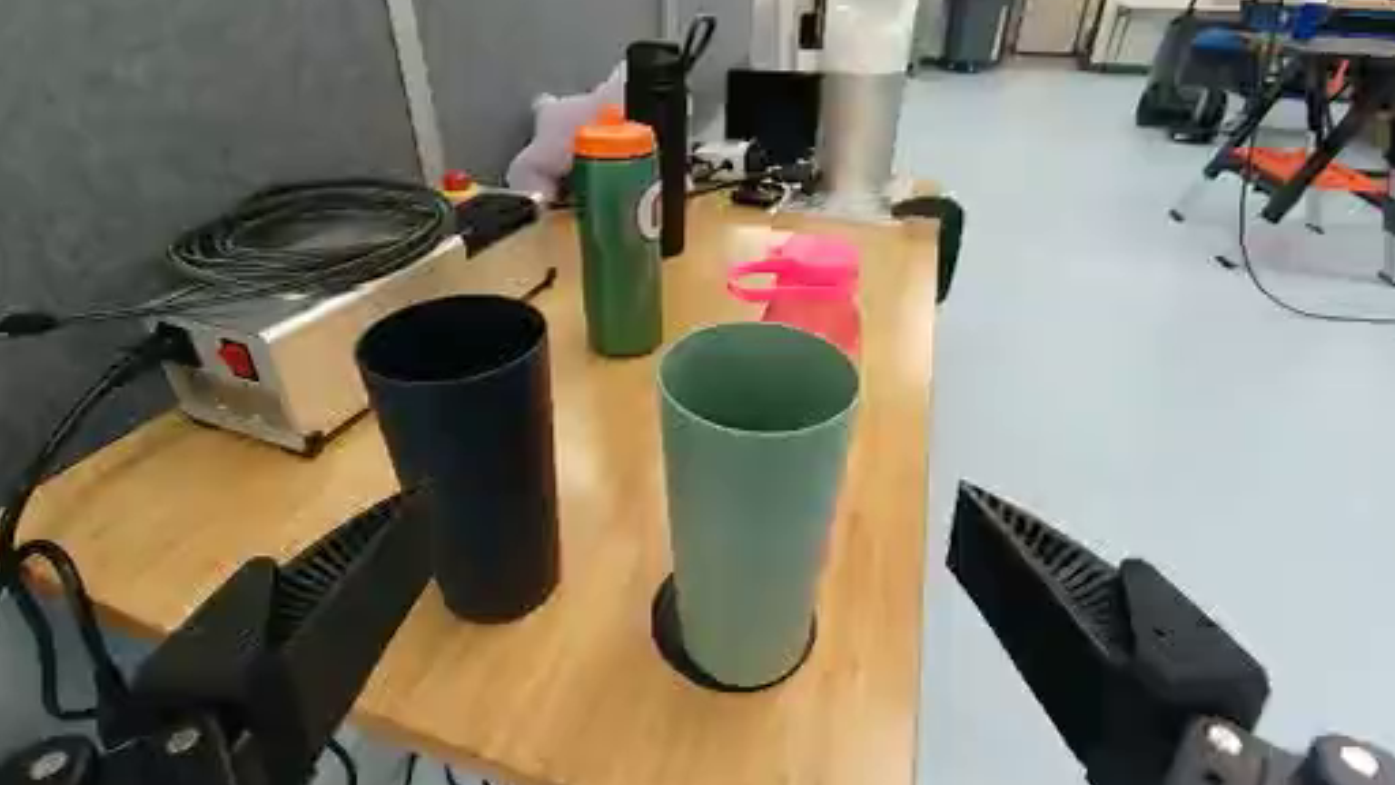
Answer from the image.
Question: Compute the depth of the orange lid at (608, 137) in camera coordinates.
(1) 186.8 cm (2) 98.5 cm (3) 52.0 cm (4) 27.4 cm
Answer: 3

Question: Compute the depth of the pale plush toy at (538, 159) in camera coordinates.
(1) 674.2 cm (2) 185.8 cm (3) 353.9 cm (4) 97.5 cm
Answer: 4

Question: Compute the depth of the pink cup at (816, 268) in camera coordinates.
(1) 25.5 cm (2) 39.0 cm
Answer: 2

